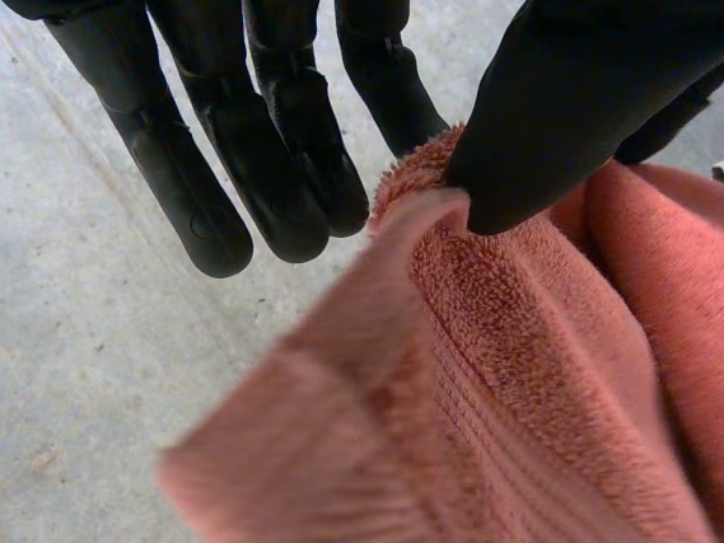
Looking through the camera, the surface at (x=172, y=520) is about 23.9 in away.
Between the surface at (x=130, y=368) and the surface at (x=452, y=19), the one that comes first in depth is the surface at (x=130, y=368).
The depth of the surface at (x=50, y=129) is 27.6 in.
